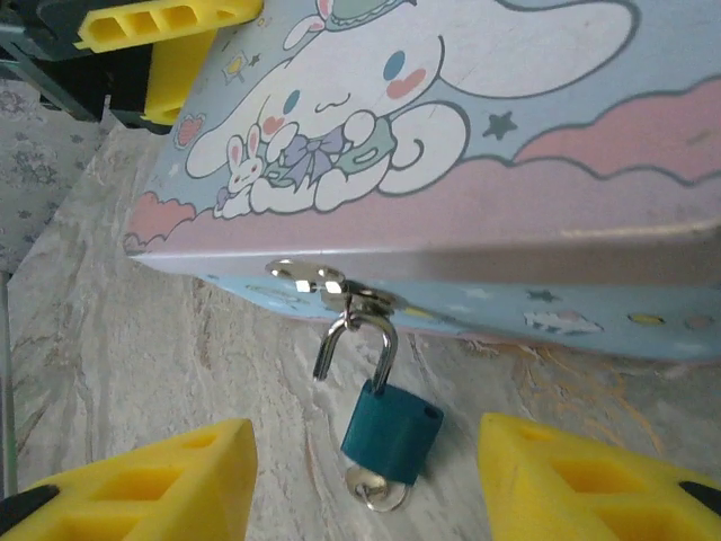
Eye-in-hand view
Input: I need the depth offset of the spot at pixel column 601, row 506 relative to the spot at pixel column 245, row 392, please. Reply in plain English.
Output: Roughly -13.7 cm.
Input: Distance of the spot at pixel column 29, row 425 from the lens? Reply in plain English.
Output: About 31.8 cm from the camera.
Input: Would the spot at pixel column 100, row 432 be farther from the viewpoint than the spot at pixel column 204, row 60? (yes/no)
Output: Yes.
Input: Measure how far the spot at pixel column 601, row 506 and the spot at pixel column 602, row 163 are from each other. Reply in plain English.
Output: It comes to 4.6 cm.
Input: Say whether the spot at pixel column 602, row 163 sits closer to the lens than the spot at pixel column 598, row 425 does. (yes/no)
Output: Yes.
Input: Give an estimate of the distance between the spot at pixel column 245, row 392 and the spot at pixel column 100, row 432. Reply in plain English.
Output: Roughly 12.5 cm in a straight line.
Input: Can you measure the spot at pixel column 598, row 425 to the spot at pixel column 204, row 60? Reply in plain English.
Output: 18.7 cm
